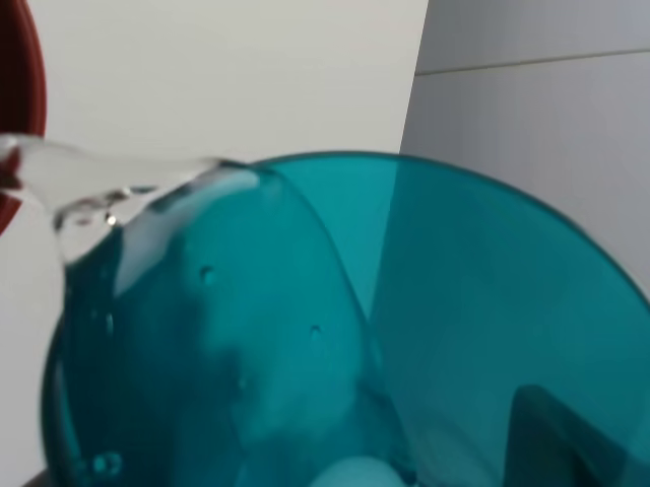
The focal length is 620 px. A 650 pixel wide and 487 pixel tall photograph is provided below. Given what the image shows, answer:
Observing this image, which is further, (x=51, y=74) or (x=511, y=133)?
(x=511, y=133)

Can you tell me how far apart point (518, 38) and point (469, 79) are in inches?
2.24

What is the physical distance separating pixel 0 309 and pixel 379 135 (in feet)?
0.897

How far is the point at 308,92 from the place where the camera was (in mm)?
344

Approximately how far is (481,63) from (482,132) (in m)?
0.073

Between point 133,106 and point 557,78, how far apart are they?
431 millimetres

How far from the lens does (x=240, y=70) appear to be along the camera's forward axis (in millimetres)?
296

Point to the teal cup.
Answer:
(335,336)

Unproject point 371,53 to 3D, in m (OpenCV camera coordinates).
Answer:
(0.028, -0.124, 0.401)

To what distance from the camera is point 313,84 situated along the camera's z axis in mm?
349

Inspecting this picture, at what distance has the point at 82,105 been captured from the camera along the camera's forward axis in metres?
0.227

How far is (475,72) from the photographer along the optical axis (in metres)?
0.599

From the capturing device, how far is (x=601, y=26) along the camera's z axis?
1.815ft

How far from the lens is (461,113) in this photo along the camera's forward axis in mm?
593

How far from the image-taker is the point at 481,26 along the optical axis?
24.04 inches

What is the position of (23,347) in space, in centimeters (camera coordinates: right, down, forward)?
(-10.2, 3.5, 21.1)

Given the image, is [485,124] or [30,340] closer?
[30,340]

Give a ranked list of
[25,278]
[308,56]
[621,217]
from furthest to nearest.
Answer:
1. [621,217]
2. [308,56]
3. [25,278]
